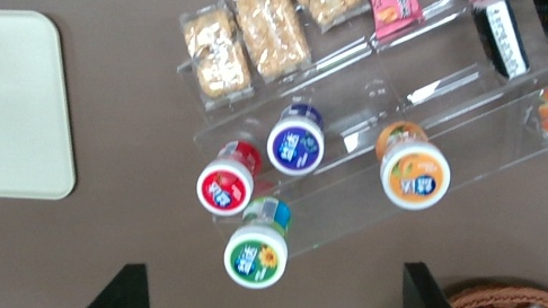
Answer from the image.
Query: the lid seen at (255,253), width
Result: about 2.2 inches
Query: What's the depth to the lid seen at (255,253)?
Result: about 14.9 inches
